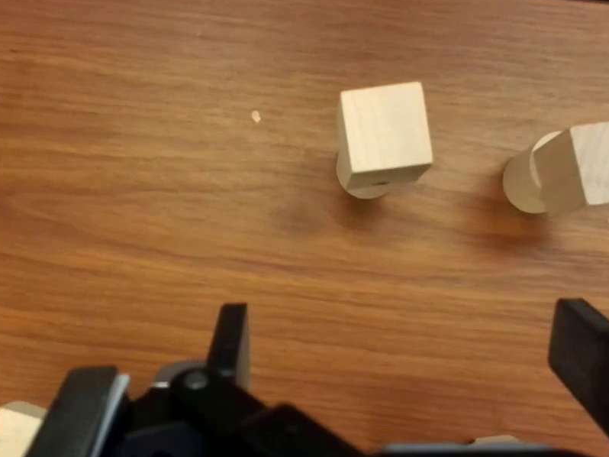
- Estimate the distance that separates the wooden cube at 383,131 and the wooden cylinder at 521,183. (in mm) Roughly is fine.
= 78
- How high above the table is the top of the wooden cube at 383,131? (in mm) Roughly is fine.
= 62
